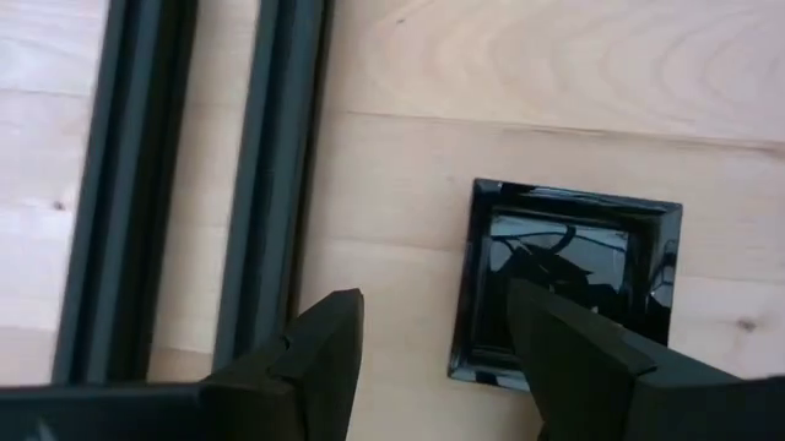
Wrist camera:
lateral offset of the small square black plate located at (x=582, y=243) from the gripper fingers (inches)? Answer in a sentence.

The off-center distance of the small square black plate located at (x=582, y=243) from the gripper centerline is 1.8 inches to the right.

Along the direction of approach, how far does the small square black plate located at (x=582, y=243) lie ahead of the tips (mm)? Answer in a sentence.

In the gripper's forward direction, the gap from the tips to the small square black plate located at (x=582, y=243) measures 13 millimetres.

